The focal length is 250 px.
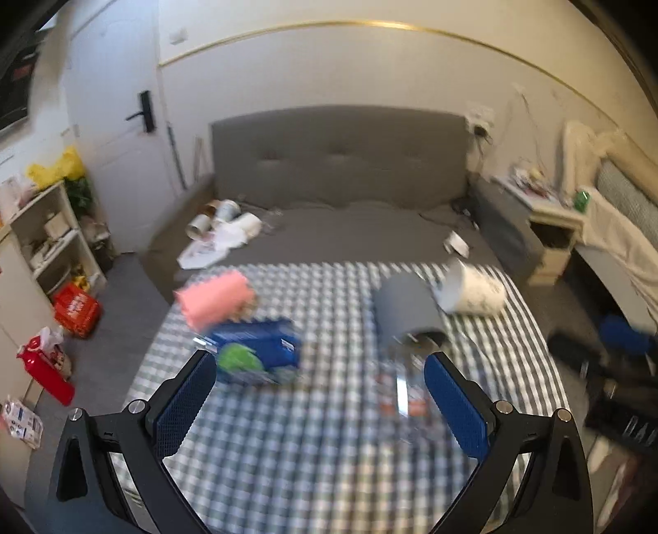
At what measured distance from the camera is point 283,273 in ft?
1.365

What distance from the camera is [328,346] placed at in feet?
0.998

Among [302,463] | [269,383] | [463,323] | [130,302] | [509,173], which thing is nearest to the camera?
[302,463]

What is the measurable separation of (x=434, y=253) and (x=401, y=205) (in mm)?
354

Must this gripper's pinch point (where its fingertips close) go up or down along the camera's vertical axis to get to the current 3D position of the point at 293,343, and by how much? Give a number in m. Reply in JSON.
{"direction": "down", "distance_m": 0.025}

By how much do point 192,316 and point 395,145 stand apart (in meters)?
0.988

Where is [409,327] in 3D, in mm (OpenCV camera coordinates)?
(89, 46, 238)

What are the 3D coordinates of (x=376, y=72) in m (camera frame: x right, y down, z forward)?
(0.241, -0.892, 0.790)

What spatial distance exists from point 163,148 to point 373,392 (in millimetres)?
1488

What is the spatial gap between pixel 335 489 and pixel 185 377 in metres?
0.192

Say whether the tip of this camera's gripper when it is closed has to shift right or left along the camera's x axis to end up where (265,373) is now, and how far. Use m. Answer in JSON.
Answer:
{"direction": "left", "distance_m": 0.054}

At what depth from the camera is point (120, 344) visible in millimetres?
933

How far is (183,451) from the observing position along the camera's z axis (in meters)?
0.197

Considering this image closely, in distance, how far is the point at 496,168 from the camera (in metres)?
0.987

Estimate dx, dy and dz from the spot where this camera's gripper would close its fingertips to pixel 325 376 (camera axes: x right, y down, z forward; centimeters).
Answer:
(0.6, 7.3, 14.2)

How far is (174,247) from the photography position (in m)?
0.838

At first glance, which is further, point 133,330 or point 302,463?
point 133,330

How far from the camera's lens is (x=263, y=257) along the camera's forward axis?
0.813 metres

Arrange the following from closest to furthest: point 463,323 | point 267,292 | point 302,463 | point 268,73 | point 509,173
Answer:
1. point 302,463
2. point 463,323
3. point 267,292
4. point 268,73
5. point 509,173

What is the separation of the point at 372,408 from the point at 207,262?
0.754 metres

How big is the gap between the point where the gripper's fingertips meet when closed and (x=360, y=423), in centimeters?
15.1

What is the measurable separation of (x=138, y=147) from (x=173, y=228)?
0.784m

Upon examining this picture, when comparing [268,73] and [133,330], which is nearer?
[268,73]

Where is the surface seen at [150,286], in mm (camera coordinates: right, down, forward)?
(-988, 33, 1245)

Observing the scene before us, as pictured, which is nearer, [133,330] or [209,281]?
[209,281]

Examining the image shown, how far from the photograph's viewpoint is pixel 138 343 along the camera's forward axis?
0.945 m

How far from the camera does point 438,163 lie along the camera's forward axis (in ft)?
3.013
